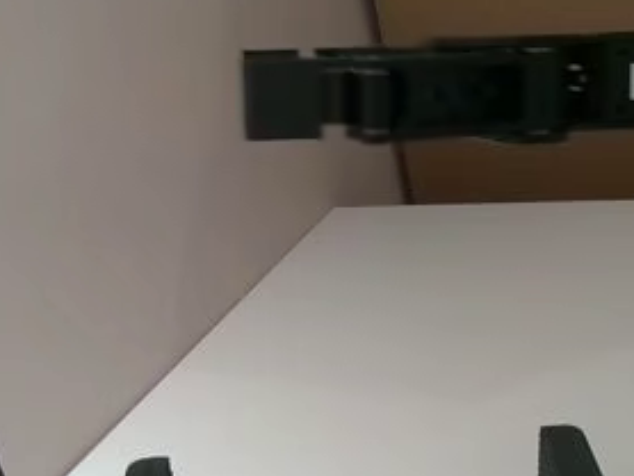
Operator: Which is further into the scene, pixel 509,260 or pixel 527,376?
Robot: pixel 509,260
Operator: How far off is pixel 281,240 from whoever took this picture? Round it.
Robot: 0.77 m
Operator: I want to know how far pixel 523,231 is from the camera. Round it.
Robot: 0.73 m
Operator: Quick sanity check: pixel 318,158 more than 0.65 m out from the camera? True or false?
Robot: true
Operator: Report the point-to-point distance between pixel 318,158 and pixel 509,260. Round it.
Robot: 0.22 m
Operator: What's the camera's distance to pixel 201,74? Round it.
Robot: 0.67 m
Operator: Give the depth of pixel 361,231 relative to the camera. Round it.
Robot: 0.80 m
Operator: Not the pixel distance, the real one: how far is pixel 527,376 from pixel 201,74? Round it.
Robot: 0.32 m
